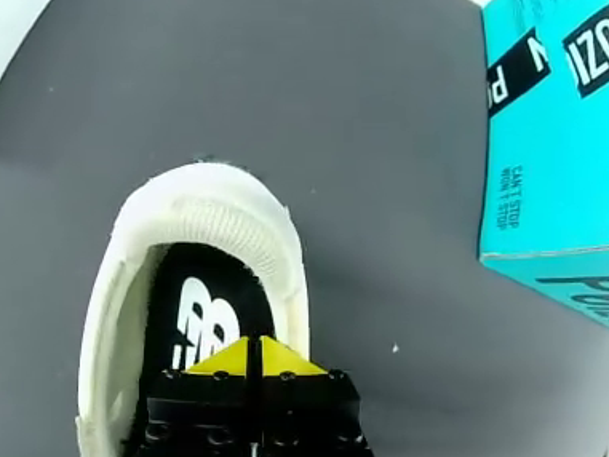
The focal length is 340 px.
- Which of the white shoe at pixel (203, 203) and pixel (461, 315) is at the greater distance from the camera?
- pixel (461, 315)
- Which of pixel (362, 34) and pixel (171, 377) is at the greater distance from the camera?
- pixel (362, 34)
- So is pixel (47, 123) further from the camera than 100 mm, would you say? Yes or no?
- yes
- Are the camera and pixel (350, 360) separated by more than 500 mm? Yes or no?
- no
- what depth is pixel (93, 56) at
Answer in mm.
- 167 mm
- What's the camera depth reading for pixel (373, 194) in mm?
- 211 mm
